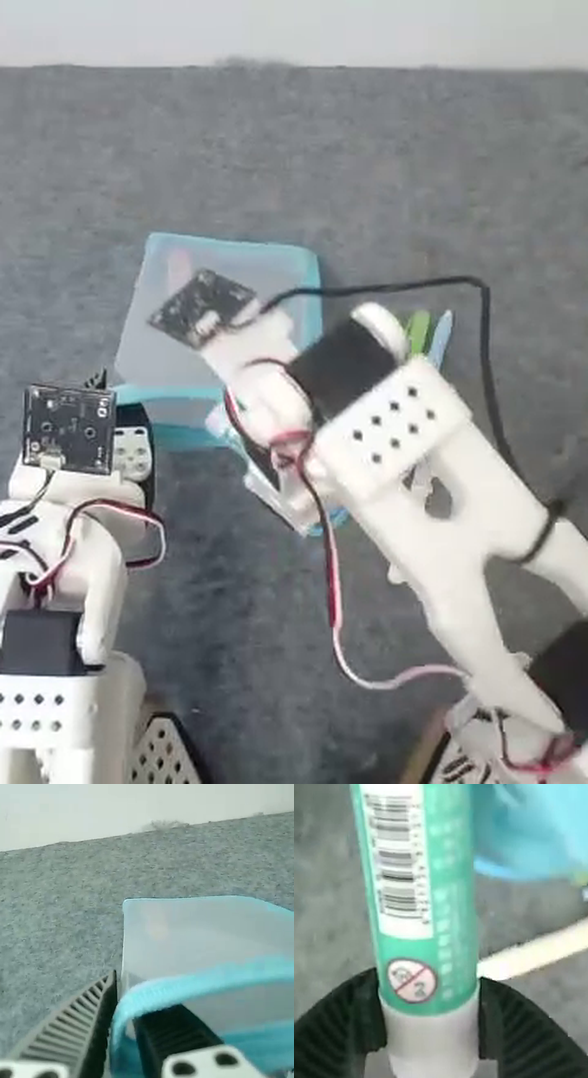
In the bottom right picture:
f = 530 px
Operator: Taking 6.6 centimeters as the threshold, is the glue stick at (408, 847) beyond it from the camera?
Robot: Yes
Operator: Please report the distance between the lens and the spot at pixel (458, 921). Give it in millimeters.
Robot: 106 millimeters
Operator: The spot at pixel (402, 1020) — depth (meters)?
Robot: 0.117 meters
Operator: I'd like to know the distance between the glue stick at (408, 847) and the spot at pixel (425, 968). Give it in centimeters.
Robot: 2.7 centimeters
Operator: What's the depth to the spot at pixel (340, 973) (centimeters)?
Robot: 24.3 centimeters
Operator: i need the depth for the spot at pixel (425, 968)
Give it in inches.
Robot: 4.3 inches
